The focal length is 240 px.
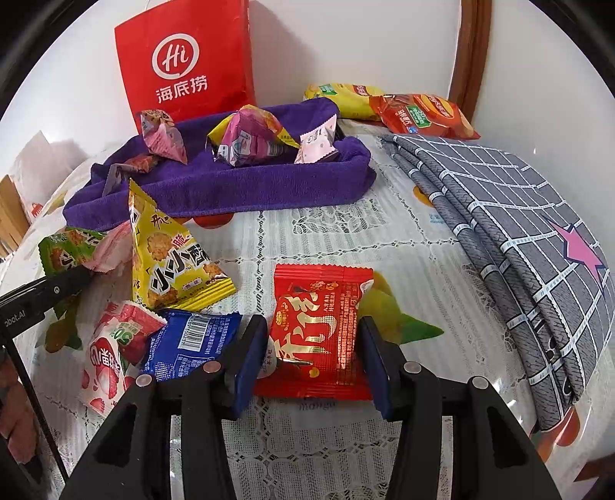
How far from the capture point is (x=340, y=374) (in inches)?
3.69

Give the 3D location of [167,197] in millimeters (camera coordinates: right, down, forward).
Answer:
(-117, -52, 160)

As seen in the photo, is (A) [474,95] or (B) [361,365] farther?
(A) [474,95]

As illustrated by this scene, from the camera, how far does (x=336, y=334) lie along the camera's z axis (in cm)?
9.9

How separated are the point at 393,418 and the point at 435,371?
0.058m

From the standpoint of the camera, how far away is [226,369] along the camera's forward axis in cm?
7.4

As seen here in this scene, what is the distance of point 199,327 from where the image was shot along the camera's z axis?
11.2 centimetres

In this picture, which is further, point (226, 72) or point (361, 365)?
point (226, 72)

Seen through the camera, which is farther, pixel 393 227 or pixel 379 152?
pixel 379 152

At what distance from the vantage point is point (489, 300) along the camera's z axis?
0.432 ft

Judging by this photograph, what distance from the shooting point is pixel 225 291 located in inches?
5.29

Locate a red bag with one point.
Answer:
[185, 62]

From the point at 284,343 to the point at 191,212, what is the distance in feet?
0.453

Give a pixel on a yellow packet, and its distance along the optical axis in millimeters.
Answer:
(165, 258), 114 millimeters

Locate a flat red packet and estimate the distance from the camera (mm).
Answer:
(321, 331), 101 mm

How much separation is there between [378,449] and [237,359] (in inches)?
3.02

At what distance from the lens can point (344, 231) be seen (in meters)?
0.174

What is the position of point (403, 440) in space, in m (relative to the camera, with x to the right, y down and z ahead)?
(0.025, 0.049, 0.048)

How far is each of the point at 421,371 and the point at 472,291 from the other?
101 millimetres

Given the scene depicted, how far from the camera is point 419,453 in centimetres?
4.0
